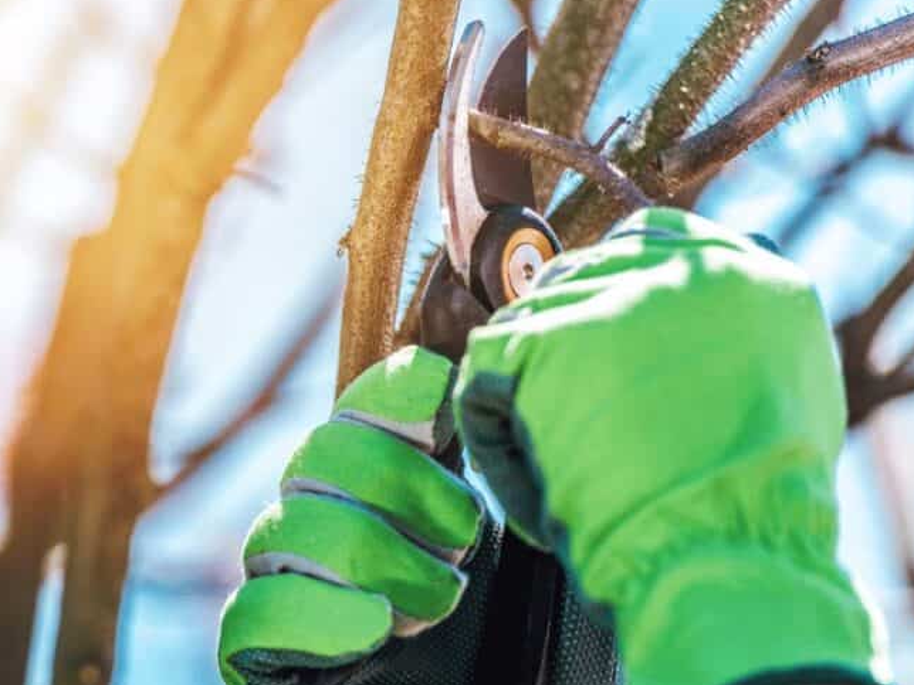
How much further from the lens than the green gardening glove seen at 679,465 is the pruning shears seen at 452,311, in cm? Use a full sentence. From the viewpoint, the pruning shears seen at 452,311 are farther than the green gardening glove seen at 679,465 by approximately 13.1 cm.
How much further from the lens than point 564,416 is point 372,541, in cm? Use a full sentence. From the viewpoint, point 372,541 is farther than point 564,416 by approximately 8.7 cm.
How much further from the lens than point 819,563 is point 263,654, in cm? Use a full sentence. From the viewpoint, point 263,654 is farther than point 819,563 by approximately 12.6 cm.
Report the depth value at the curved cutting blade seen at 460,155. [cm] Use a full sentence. In camera coordinates, the curved cutting blade seen at 460,155 has a depth of 63.5 cm.
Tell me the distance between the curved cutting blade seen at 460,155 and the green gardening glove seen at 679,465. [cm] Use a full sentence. Measured point to point, the curved cutting blade seen at 460,155 and the green gardening glove seen at 679,465 are 15.5 cm apart.
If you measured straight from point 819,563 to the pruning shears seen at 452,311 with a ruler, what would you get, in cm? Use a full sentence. The pruning shears seen at 452,311 lie at a distance from point 819,563 of about 17.0 cm.
